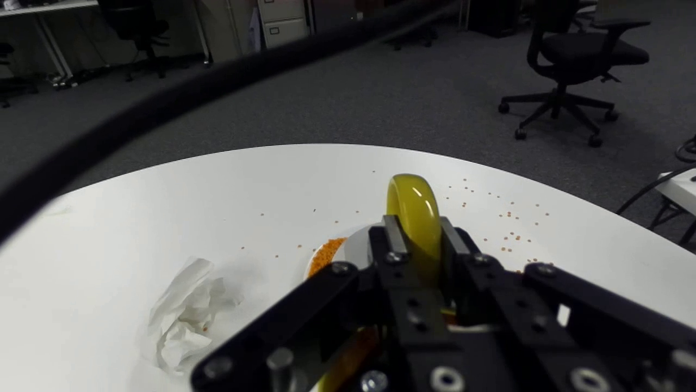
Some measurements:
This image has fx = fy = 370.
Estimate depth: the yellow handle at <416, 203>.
156 mm or so.
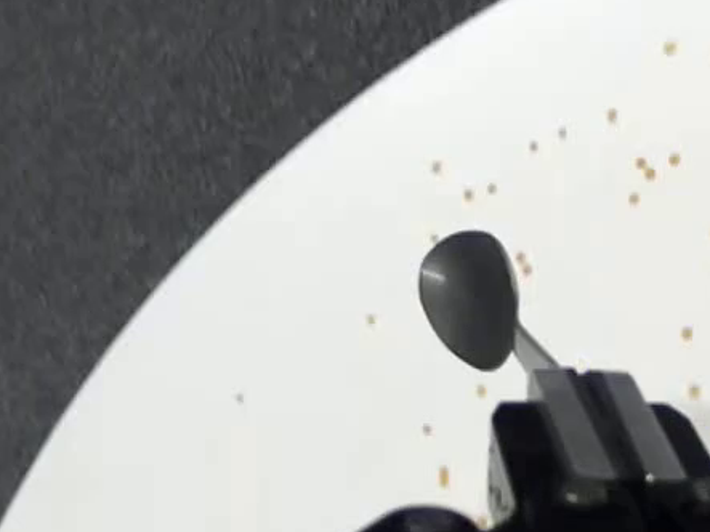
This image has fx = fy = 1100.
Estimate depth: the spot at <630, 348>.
415 mm or so.
